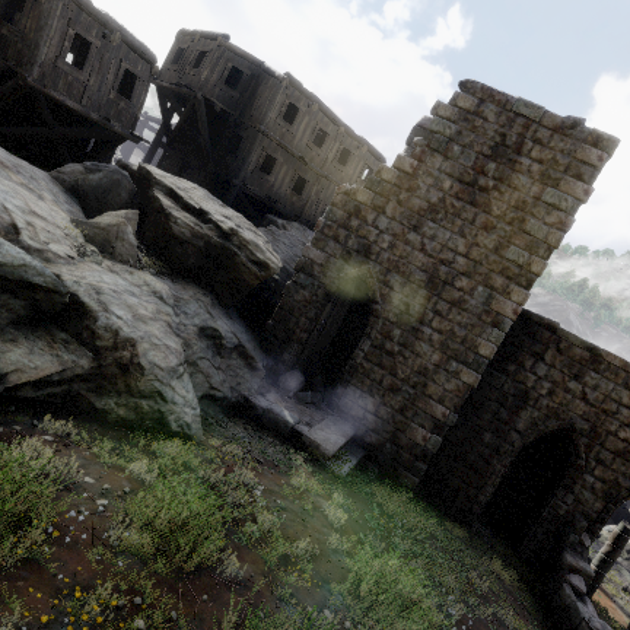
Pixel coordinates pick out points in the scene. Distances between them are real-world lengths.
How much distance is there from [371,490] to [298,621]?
18.7 ft

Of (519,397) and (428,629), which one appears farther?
(519,397)

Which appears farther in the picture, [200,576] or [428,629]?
[428,629]

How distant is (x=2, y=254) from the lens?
718 centimetres

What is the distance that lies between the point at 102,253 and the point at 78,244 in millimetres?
609

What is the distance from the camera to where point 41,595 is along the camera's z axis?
435 cm

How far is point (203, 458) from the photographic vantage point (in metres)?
8.32

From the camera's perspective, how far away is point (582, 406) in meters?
12.1

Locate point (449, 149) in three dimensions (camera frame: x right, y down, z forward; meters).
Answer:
(3.64, -4.39, 12.39)

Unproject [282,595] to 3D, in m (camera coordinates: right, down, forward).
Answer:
(-0.41, 3.68, 6.00)

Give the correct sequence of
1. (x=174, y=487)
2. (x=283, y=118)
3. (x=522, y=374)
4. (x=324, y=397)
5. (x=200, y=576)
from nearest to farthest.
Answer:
(x=200, y=576), (x=174, y=487), (x=522, y=374), (x=324, y=397), (x=283, y=118)

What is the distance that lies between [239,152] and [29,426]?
19.8 metres

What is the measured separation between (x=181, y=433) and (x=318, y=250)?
22.6ft

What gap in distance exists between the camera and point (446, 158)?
1242 cm

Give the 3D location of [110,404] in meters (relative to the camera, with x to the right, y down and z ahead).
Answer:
(-3.40, 1.52, 8.08)

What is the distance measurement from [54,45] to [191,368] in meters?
11.6

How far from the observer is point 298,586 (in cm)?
634

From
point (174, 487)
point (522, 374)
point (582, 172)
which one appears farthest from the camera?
point (522, 374)

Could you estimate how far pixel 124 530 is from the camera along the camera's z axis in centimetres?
568

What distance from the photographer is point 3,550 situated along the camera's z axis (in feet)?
14.6

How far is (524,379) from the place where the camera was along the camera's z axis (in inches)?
498

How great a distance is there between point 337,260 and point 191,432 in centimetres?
663

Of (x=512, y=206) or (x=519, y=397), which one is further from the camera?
(x=519, y=397)
